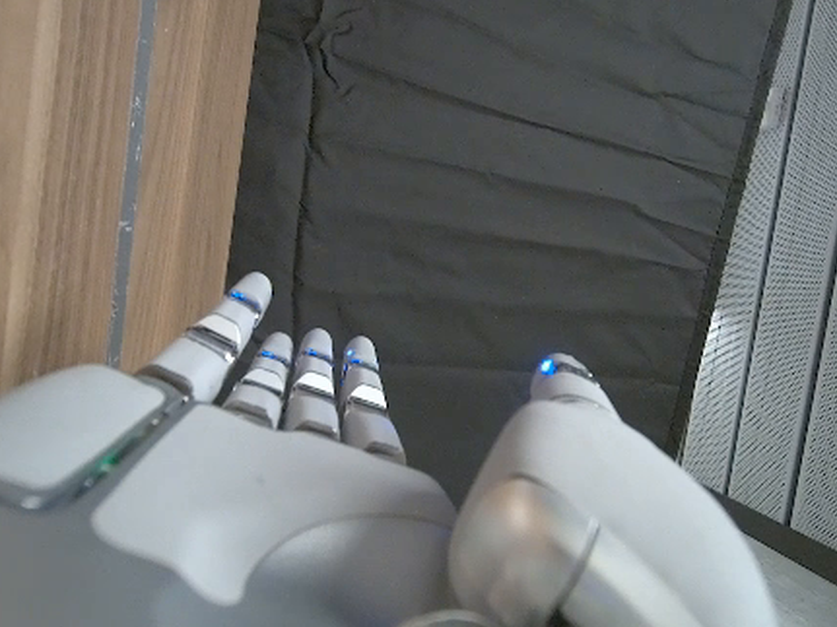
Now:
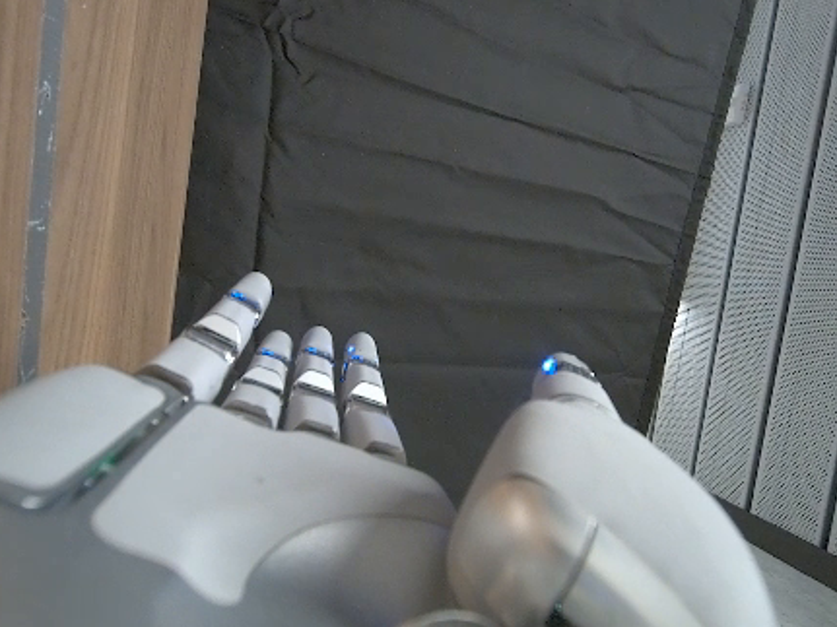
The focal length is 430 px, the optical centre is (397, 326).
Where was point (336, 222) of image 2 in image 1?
[371, 228]
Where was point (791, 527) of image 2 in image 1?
[835, 543]
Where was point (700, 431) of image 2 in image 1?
[734, 441]
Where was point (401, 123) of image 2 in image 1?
[434, 132]
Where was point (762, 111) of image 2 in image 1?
[797, 116]
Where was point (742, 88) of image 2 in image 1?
[777, 92]
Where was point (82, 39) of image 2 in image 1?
[164, 60]
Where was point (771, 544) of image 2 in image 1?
[813, 561]
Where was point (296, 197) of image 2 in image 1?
[333, 204]
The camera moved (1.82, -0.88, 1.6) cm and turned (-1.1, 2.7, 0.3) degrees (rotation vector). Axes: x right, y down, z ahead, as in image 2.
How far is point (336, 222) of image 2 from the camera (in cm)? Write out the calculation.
Same point in image 1: (371, 228)
Lens distortion: small
Without the rotation = (371, 228) rotated by (1.1, -2.7, -0.3) degrees = (350, 219)
Parallax in x = 350 - 336 = 14 px
Pixels from centre = 350 - 397 = -47 px
Depth = (focal length × move right - pixels from centre × move ahead) / parallax = (430 × 1.82 - (-47) × 1.6) / 14 = (782.6 - (-75.2)) / 14 = 857.8 / 14 = 61.3 cm
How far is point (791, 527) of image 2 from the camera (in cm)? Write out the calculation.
Same point in image 1: (835, 543)
Lens distortion: small, but non-square pixels can throw off triangulation
Depth by eye ≈ 121.1 cm
